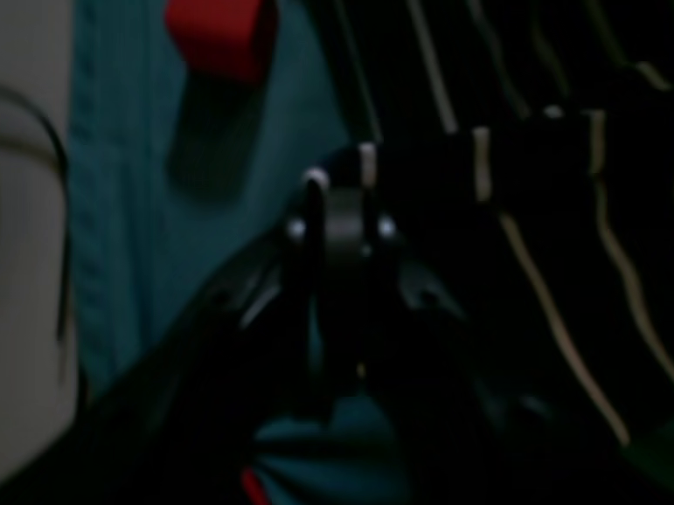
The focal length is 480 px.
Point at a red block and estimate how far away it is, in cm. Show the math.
Position in the image: (220, 11)
Edges: (167, 3), (276, 24)
Span in pixels = sqrt((276 - 167)^2 + (24 - 3)^2) = 111 px
True span ≈ 3.8 cm
Depth = focal length * true span / span in pixels = 480 * 3.8 / 111 = 16.4 cm
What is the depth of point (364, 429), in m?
0.166
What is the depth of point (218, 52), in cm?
16.7
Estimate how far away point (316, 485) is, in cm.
16.4
